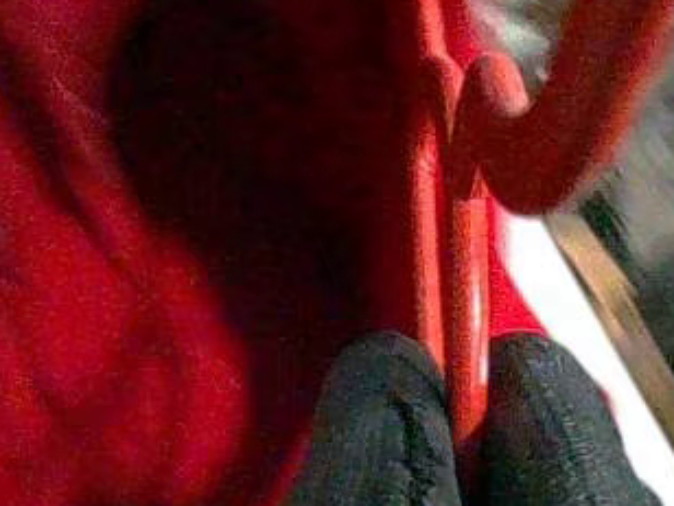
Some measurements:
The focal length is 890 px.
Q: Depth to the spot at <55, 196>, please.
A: About 22.6 centimetres from the camera.
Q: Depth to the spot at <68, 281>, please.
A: About 22.1 centimetres from the camera.
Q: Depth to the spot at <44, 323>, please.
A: About 21.4 centimetres from the camera.
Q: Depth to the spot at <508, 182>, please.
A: About 6.5 centimetres from the camera.
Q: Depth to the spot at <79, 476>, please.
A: About 20.5 centimetres from the camera.
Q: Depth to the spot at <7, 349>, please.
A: About 20.9 centimetres from the camera.
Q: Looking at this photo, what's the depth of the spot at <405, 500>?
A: I'd estimate 6.3 centimetres.
